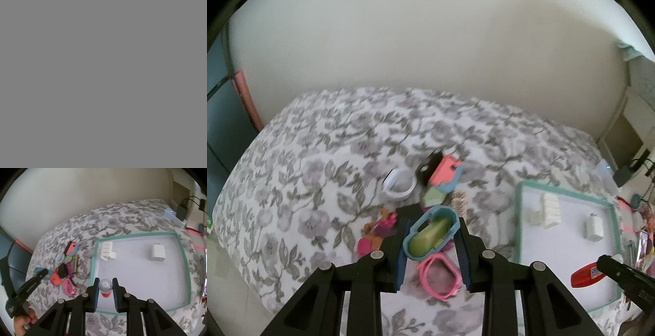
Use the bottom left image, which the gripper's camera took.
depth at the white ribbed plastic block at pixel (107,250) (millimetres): 224
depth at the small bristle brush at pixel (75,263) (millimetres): 298
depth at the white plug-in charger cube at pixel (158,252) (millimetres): 186
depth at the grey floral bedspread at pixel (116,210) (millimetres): 371
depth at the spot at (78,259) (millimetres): 317
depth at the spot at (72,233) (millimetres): 421
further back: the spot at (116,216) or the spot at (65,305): spot at (116,216)
